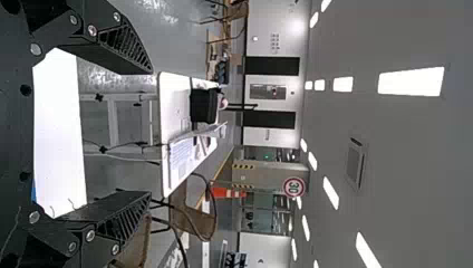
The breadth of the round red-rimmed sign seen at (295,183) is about 0.4 m.
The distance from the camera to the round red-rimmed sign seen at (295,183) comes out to 4.9 m.
